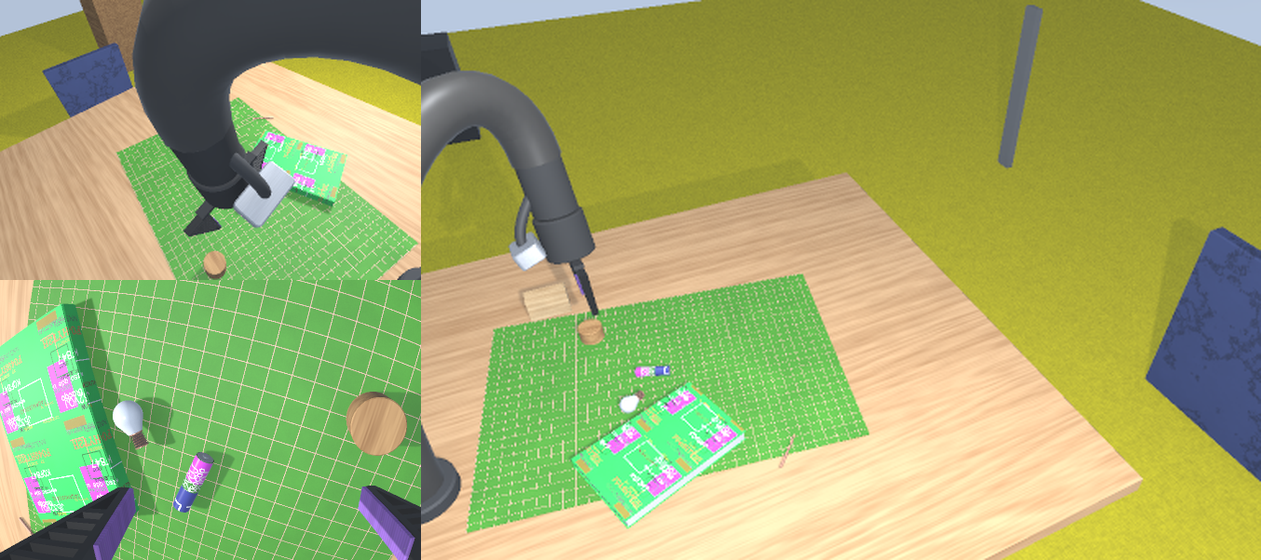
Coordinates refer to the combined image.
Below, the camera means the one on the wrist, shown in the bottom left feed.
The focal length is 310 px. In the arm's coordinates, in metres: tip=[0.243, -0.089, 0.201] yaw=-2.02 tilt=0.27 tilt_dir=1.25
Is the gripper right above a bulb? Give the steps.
Bulb: pixel (130, 421)
Going straight down, the gripper lands at: (280, 419)
Offset right in the picture ≈ -0.106 m
Offset up in the picture ≈ -0.004 m
Picture right, in the arm's axes = (cos(yaw), sin(yaw)) = (cos(-2.02), sin(-2.02)) = (-0.434, -0.901)
Picture up, in the arm's axes = (-sin(yaw), cos(yaw)) = (0.901, -0.434)
Move = offset right × picture right + offset up × picture up = -0.106 × (-0.434, -0.901) + (-0.004) × (0.901, -0.434) = (0.042, 0.097) m
New position = tip + move = (0.243, -0.089) + (0.042, 0.097) = (0.285, 0.008) m
Distance to move = √(0.042² + 0.097²) = 0.106 m
Lined up (within 0.02 m)? 0.106 ≥ 0.02, so no
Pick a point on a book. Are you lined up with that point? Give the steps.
Book: pixel (55, 416)
Going straight down, the gripper lands at: (280, 419)
Offset right in the picture ≈ -0.188 m
Offset up in the picture ≈ -0.004 m
Picture right, in the arm's axes = (cos(yaw), sin(yaw)) = (cos(-2.02), sin(-2.02)) = (-0.434, -0.901)
Picture up, in the arm's axes = (-sin(yaw), cos(yaw)) = (0.901, -0.434)
Move = offset right × picture right + offset up × picture up = -0.188 × (-0.434, -0.901) + (-0.004) × (0.901, -0.434) = (0.078, 0.171) m
New position = tip + move = (0.243, -0.089) + (0.078, 0.171) = (0.321, 0.082) m
Distance to move = √(0.078² + 0.171²) = 0.188 m
Lined up (within 0.02 m)? 0.188 ≥ 0.02, so no
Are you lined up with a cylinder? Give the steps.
Cylinder: pixel (376, 423)
Going straight down, the gripper lands at: (280, 419)
Offset right in the picture ≈ 0.061 m
Offset up in the picture ≈ 0.009 m
Picture right, in the arm's axes = (cos(yaw), sin(yaw)) = (cos(-2.02), sin(-2.02)) = (-0.434, -0.901)
Picture up, in the arm's axes = (-sin(yaw), cos(yaw)) = (0.901, -0.434)
Move = offset right × picture right + offset up × picture up = 0.061 × (-0.434, -0.901) + 0.009 × (0.901, -0.434) = (-0.018, -0.059) m
New position = tip + move = (0.243, -0.089) + (-0.018, -0.059) = (0.225, -0.148) m
Distance to move = √((-0.018)² + (-0.059)²) = 0.062 m
Lined up (within 0.02 m)? 0.062 ≥ 0.02, so no
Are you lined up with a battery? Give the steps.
Battery: pixel (193, 482)
Going straight down, the gripper lands at: (280, 419)
Offset right in the picture ≈ -0.060 m
Offset up in the picture ≈ -0.049 m
Picture right, in the arm's axes = (cos(yaw), sin(yaw)) = (cos(-2.02), sin(-2.02)) = (-0.434, -0.901)
Picture up, in the arm's axes = (-sin(yaw), cos(yaw)) = (0.901, -0.434)
Move = offset right × picture right + offset up × picture up = -0.060 × (-0.434, -0.901) + (-0.049) × (0.901, -0.434) = (-0.018, 0.075) m
New position = tip + move = (0.243, -0.089) + (-0.018, 0.075) = (0.225, -0.014) m
Distance to move = √((-0.018)² + 0.075²) = 0.077 m
Lined up (within 0.02 m)? 0.077 ≥ 0.02, so no
